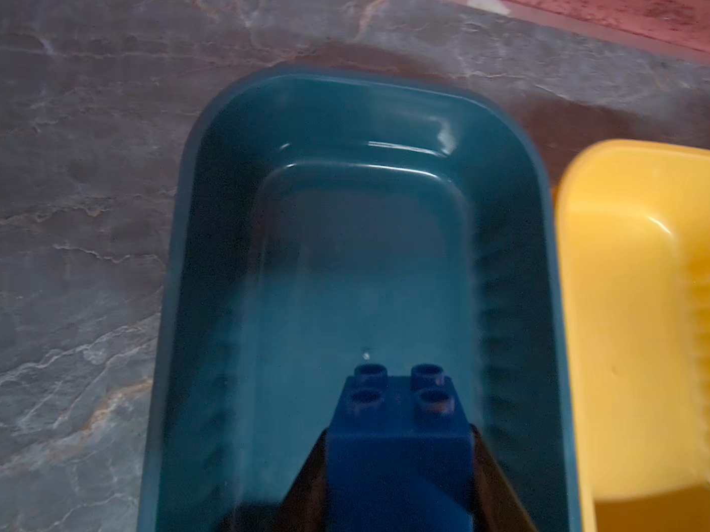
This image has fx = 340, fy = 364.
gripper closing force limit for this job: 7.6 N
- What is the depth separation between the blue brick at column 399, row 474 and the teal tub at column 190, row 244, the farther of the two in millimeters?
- around 69 millimeters
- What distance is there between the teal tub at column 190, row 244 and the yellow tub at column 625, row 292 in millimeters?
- around 267 millimeters
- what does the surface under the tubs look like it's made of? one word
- marble
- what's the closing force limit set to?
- the closing force limit is 7.6 N.
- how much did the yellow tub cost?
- can't tell from a photo
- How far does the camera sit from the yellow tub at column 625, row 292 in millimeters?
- around 219 millimeters
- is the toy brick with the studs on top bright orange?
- no, it's blue
